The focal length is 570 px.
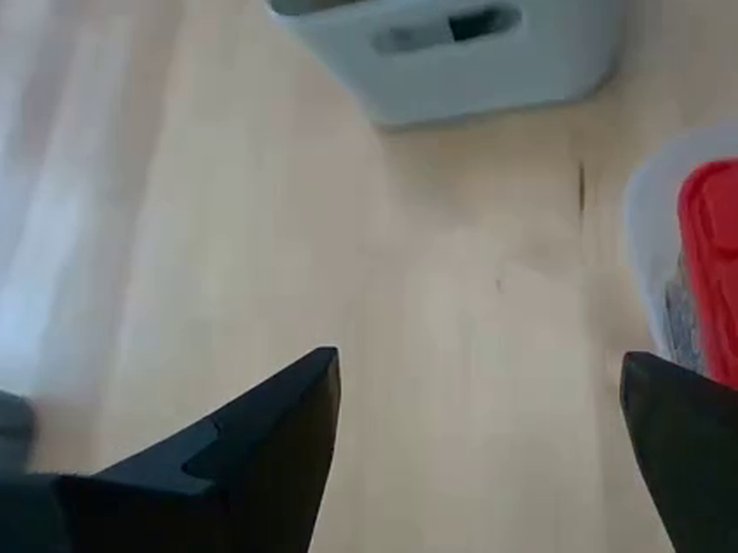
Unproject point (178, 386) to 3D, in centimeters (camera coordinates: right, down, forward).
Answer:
(-9.2, 5.4, 28.1)

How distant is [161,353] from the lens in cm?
29.3

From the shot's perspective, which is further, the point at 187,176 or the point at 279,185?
the point at 187,176

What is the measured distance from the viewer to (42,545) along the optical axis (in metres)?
0.039

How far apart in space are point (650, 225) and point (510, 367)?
3.11 inches

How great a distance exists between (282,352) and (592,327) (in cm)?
13.7

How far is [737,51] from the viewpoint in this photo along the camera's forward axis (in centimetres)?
22.4

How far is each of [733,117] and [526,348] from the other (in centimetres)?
12.6

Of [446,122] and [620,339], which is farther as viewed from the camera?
[446,122]

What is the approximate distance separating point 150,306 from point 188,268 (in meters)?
0.029

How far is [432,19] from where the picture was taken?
0.203 metres

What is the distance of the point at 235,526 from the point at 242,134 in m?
0.286

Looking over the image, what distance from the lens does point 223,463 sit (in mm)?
65

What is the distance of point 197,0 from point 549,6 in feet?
0.913

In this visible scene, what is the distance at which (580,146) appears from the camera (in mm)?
238

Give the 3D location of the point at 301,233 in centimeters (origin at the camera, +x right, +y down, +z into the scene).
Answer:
(-3.2, -2.1, 28.3)

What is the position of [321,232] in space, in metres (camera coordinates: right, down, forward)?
(-0.023, -0.022, 0.279)

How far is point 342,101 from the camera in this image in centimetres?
30.3

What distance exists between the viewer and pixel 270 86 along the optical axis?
0.329m

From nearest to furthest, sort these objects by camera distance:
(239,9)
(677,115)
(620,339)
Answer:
1. (620,339)
2. (677,115)
3. (239,9)

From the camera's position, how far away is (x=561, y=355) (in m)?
0.212

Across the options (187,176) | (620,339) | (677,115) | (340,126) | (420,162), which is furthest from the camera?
(187,176)

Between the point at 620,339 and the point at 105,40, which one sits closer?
the point at 620,339
